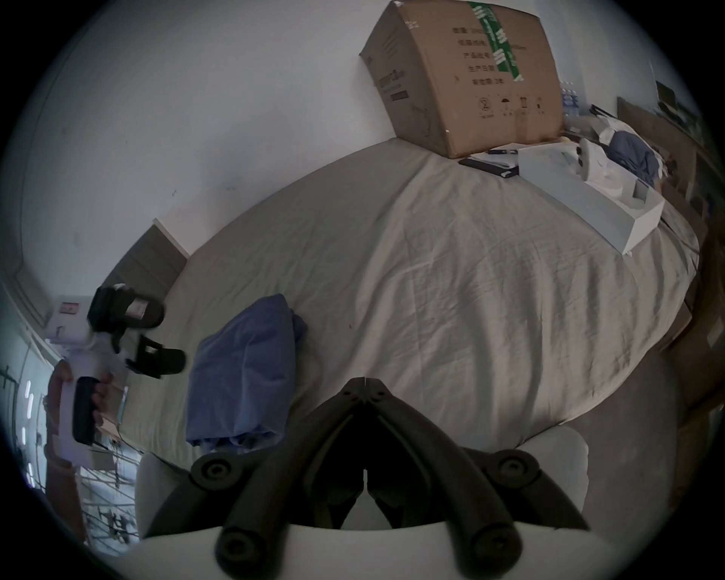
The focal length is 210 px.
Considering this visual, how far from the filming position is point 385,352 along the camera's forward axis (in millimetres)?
223

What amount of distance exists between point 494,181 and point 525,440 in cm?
44.4

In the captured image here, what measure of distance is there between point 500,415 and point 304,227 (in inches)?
20.72

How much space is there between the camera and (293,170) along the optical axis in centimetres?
96.8

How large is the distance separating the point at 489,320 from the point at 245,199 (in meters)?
1.258

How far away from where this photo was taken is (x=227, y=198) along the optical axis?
98.8 centimetres

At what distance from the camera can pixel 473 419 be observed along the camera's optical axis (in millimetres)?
147

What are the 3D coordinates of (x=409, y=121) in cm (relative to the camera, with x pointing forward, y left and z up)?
(62.7, -17.7, 63.0)

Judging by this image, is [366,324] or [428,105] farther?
[428,105]

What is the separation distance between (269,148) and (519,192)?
3.561ft

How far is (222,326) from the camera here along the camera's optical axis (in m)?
0.378

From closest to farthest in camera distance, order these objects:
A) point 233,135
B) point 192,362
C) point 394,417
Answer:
point 394,417, point 192,362, point 233,135

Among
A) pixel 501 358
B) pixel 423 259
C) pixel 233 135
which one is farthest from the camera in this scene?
pixel 233 135

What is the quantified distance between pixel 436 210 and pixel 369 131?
0.853m

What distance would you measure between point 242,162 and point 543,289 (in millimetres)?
1267

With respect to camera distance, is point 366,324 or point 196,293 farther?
point 196,293

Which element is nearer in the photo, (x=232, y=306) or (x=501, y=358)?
(x=501, y=358)

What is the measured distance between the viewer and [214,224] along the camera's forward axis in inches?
42.15

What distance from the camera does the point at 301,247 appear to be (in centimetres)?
44.5

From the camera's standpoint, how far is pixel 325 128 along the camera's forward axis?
849 millimetres

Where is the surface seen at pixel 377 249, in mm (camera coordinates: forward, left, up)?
(337, -24, 65)

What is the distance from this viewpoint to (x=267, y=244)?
0.543m

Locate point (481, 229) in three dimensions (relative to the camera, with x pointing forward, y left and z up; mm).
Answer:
(282, -178, 91)
